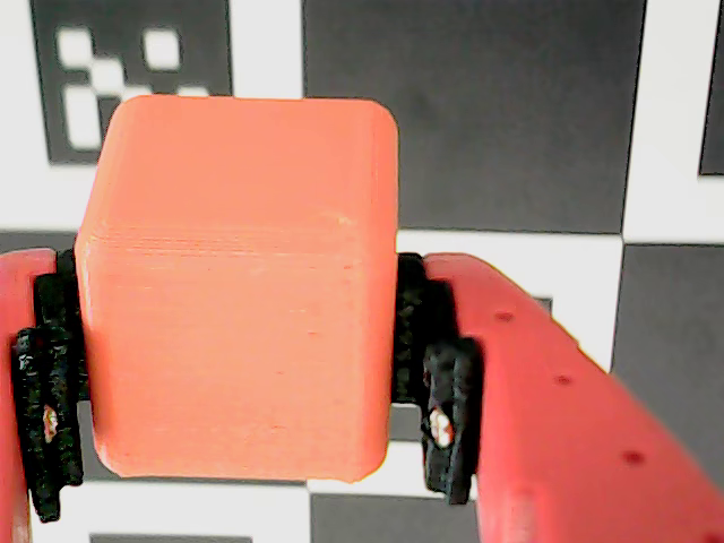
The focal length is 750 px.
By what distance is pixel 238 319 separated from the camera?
0.10 metres

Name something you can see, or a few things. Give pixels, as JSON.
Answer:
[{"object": "orange cube", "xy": [238, 283]}, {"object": "chequered marker board", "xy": [475, 125]}]

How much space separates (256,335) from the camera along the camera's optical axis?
0.10 meters

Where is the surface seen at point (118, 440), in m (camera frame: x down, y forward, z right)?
(0.024, 0.102, -0.038)

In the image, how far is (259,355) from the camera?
0.10 m

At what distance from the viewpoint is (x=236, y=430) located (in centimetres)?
10.1

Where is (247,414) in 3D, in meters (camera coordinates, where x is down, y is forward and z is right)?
(0.020, 0.100, -0.019)

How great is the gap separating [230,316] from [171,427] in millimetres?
20

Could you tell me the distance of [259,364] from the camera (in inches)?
3.85

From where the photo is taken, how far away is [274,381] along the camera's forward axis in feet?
0.32

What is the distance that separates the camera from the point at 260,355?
97 mm

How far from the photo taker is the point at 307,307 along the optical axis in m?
0.10
